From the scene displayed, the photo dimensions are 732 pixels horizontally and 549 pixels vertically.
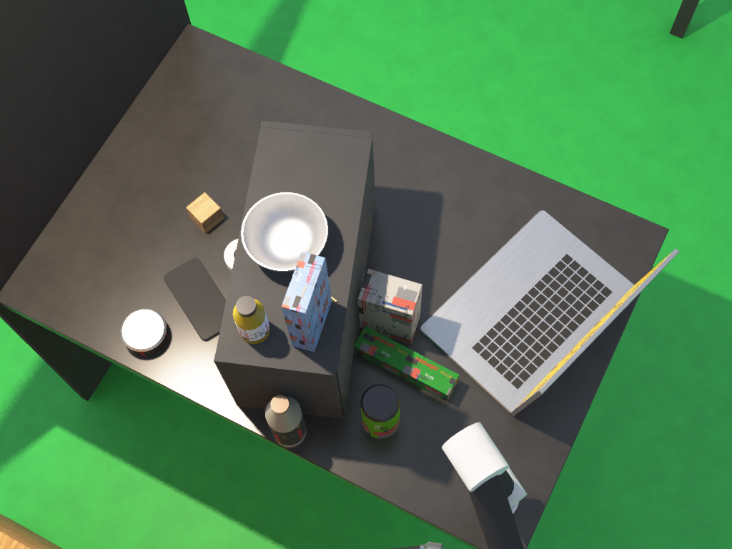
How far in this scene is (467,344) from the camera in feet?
6.10

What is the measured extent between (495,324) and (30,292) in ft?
2.88

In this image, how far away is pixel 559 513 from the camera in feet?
7.90

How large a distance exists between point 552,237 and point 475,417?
38.2 centimetres

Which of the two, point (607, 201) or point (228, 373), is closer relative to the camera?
point (228, 373)

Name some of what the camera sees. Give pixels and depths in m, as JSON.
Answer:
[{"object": "block", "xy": [205, 212], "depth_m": 1.939}]

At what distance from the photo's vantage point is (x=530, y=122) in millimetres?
2827

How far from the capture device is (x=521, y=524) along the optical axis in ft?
5.72

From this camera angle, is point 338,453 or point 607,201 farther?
point 607,201

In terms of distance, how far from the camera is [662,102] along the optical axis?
2841 mm

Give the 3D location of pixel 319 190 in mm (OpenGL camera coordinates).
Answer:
(-78, 141, -1714)

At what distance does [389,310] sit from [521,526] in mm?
432

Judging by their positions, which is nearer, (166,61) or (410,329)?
(410,329)

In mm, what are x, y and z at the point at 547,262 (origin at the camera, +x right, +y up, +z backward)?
(341, 22, -1919)

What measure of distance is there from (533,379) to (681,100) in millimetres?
1347

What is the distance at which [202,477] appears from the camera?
2.46 metres

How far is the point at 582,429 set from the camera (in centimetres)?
248.4

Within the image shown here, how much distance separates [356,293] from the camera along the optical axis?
70.14 inches
